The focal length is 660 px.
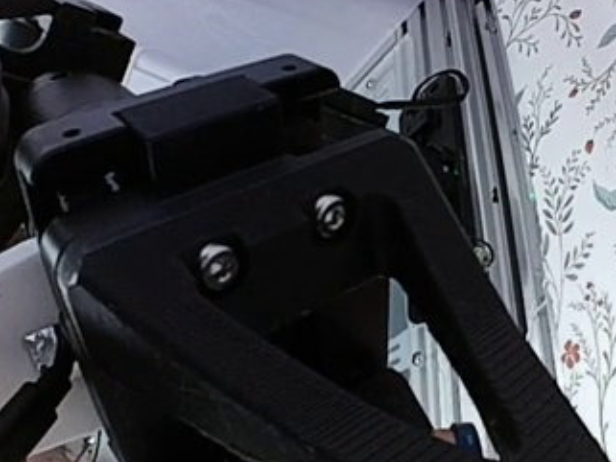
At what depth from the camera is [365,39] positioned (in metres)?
0.65

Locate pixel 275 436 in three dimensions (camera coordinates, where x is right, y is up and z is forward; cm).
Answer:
(-0.4, -2.6, 8.0)

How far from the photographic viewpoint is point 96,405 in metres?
0.12

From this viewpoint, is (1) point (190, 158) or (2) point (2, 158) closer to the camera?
(1) point (190, 158)

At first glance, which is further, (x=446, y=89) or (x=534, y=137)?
(x=446, y=89)

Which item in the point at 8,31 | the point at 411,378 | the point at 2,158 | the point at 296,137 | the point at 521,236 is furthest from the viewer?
the point at 411,378

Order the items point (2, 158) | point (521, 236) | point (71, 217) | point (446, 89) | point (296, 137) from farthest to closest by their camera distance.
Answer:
point (446, 89) > point (521, 236) > point (2, 158) > point (296, 137) > point (71, 217)

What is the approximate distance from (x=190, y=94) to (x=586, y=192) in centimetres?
30.1

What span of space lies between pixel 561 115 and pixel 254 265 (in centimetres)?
34.4

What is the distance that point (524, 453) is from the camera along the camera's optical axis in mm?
75

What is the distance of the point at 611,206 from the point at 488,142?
0.13 meters

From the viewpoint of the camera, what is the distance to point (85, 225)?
97 millimetres

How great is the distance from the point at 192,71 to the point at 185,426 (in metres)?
0.64

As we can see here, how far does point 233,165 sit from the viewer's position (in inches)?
4.33

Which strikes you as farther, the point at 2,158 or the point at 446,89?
the point at 446,89

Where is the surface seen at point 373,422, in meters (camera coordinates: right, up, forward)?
(0.008, -0.024, 0.079)

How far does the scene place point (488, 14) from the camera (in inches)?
20.08

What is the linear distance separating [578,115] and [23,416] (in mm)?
359

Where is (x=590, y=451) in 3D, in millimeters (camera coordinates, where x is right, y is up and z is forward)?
(35, -29, 75)

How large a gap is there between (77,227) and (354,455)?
0.177 feet

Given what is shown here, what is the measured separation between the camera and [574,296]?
343 millimetres

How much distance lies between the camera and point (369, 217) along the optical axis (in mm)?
108

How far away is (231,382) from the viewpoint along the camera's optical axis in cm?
8.1
